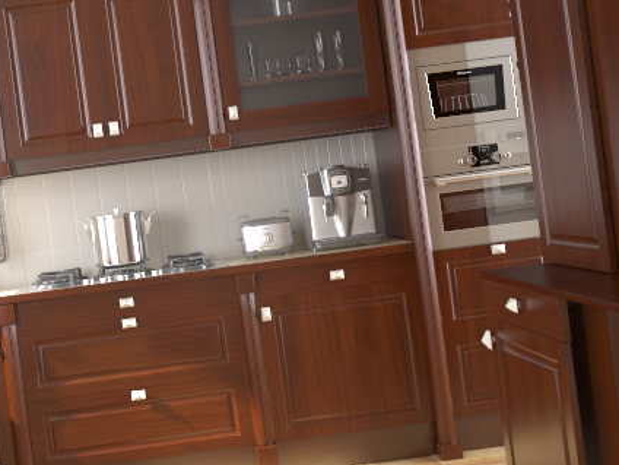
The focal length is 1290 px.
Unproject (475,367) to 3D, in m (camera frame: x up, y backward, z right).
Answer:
(-0.51, -4.97, 0.62)

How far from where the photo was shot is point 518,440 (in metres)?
3.42

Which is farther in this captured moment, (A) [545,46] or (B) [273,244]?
(B) [273,244]

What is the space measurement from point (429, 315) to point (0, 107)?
1.80 meters

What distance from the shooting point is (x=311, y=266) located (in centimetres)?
488

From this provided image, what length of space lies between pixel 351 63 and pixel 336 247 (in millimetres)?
711

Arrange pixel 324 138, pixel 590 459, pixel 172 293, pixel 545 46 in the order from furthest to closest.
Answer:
1. pixel 324 138
2. pixel 172 293
3. pixel 545 46
4. pixel 590 459

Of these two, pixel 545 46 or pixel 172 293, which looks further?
pixel 172 293

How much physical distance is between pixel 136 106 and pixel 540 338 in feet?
7.46

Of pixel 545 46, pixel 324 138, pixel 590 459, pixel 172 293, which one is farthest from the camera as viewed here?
pixel 324 138

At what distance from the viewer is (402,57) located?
4828 mm

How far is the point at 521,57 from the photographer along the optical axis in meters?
3.50

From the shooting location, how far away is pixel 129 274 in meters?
4.96

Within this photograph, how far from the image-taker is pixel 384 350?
4.92 meters

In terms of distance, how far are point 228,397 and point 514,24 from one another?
197cm

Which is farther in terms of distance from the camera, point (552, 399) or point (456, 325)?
point (456, 325)

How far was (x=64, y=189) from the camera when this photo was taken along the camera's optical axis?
17.4 ft

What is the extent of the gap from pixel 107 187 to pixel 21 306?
79 centimetres

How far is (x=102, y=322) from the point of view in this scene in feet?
15.7

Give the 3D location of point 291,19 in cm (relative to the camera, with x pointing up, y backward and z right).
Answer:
(82, -496, -7)

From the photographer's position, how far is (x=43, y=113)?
4.85 metres

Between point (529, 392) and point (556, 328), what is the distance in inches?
13.3

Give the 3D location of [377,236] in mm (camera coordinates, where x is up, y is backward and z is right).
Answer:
(-12, -5024, 256)
